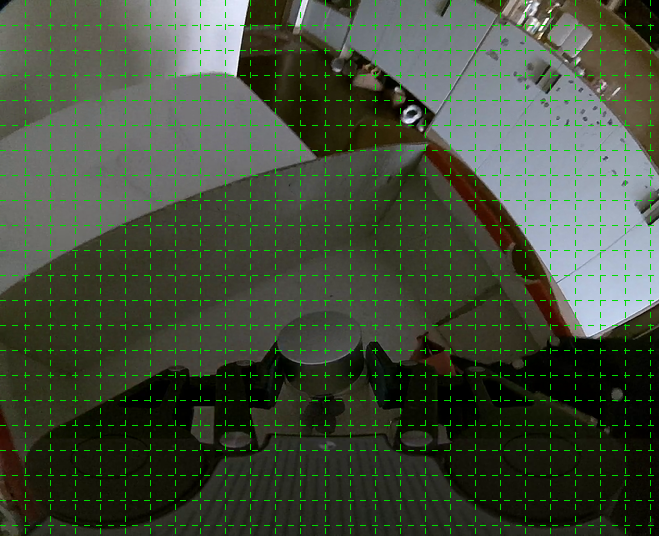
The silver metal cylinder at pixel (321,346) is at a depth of 118 mm.
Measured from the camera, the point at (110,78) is 656 mm away.
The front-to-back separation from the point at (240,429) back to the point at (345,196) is 126 mm.
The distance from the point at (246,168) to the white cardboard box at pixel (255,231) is 139 mm.
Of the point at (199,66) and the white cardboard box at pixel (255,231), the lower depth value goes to the white cardboard box at pixel (255,231).
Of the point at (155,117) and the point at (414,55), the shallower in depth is the point at (155,117).
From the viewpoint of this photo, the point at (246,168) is 275 mm away.
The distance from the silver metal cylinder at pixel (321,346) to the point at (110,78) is 1102 mm.
